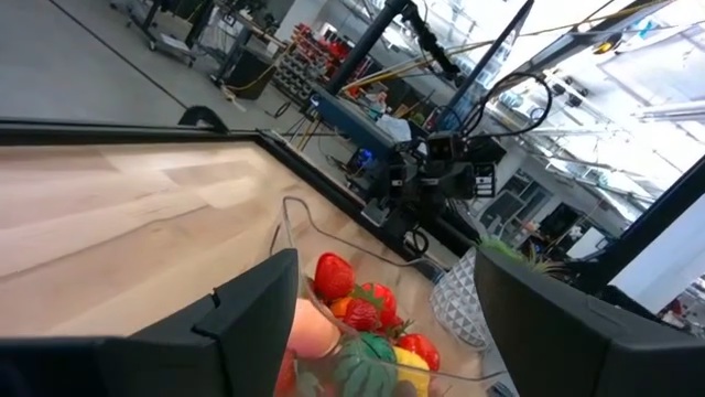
How much should the hand move up or down, in its own frame, to line up with the red strawberry near x=334, y=281? Tell me briefly.
Answer:
Shift 5.3 inches down to line up.
What's the approach-axis offset to the small round red tomato near x=412, y=342 from the fingertips? Tell me briefly.
Answer:
Roughly 7.3 inches ahead of the tips.
Which direction and how far sideways to align the fingertips with the small round red tomato near x=412, y=342? Tell me briefly.
Answer:
It comes to 1.8 inches to the right.
